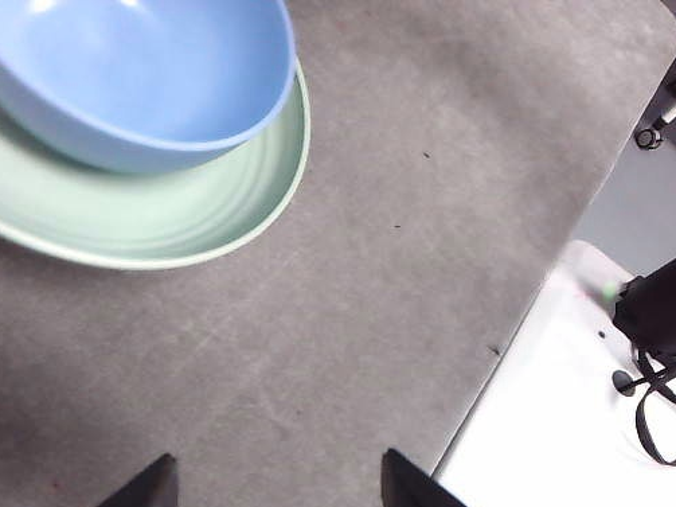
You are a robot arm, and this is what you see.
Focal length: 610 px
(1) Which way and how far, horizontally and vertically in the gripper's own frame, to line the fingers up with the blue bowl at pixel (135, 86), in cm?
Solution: 8.3 centimeters to the left / 7.5 centimeters up
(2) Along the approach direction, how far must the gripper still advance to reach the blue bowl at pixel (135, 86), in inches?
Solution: About 10.4 inches
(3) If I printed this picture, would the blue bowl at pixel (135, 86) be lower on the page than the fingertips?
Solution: No
